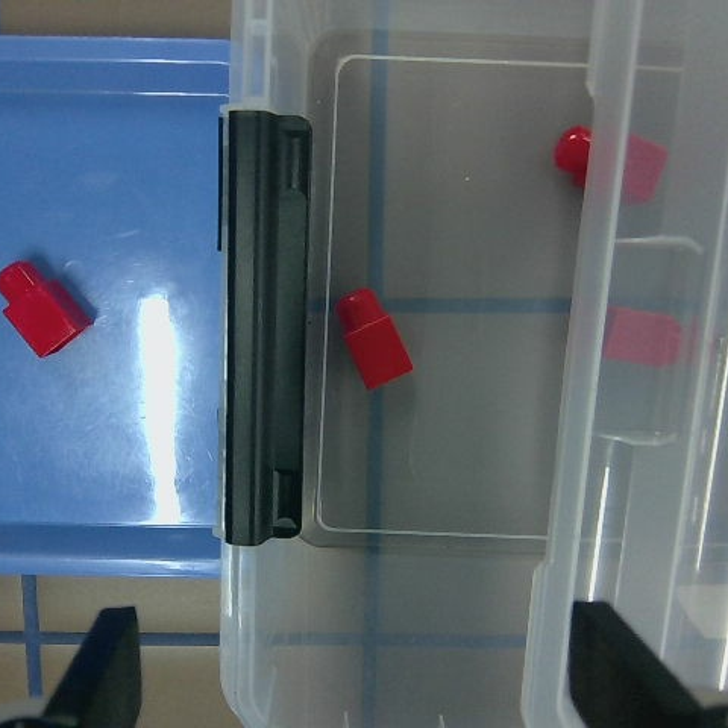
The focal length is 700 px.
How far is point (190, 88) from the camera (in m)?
0.428
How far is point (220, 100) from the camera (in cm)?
43.4
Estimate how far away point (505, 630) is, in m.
0.490
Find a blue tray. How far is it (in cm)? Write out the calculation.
Position in the image: (56, 152)
Edges: (24, 572), (32, 38)
Apparent size = √((32 − 24)² + (572 − 38)²) = 534 px
Physical size ≈ 33.1 cm
Distance from the camera = focal length × physical size ÷ apparent size = 700 × 33.1 ÷ 534 = 43.4 cm
